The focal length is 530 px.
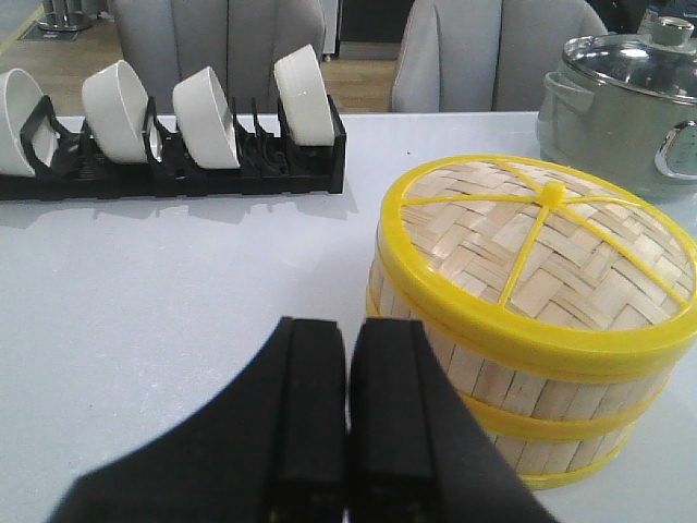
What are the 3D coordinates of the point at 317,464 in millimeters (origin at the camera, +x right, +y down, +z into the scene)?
(-4, 30, 72)

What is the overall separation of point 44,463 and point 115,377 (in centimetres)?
7.4

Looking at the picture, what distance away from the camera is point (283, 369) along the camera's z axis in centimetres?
9.2

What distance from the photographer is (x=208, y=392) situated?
15.96 inches

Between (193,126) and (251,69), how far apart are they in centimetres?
86.7

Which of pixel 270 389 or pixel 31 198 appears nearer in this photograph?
pixel 270 389

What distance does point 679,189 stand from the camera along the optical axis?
0.67 meters

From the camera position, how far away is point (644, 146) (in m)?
0.64

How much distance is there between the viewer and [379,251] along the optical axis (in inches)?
14.37

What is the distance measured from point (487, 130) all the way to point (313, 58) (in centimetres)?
35.8

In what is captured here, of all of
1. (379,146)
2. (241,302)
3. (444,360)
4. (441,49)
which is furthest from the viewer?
(441,49)

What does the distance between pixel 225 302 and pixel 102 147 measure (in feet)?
0.79

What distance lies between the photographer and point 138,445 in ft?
1.21

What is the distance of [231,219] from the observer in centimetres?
59.2

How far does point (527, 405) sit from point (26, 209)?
533 millimetres

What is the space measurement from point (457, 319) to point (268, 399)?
0.24 m

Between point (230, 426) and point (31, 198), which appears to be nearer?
point (230, 426)

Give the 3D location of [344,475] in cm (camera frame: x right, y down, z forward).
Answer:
(-0.1, 3.2, 7.2)

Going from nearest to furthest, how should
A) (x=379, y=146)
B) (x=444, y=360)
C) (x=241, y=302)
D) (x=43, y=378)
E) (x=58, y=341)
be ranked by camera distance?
(x=444, y=360) < (x=43, y=378) < (x=58, y=341) < (x=241, y=302) < (x=379, y=146)

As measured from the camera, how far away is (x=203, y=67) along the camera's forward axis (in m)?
1.38

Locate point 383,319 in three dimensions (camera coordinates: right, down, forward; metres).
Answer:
(0.007, 0.017, 0.112)

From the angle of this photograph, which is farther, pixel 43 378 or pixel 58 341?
pixel 58 341

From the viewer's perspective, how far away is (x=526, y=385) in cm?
30.7
